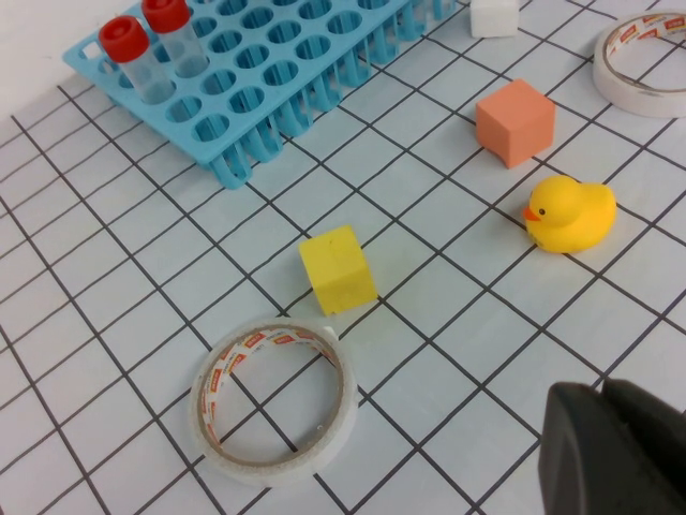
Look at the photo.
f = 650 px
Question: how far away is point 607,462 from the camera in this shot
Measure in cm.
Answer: 8.4 centimetres

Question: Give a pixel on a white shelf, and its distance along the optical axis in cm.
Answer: The camera can't see the white shelf from here.

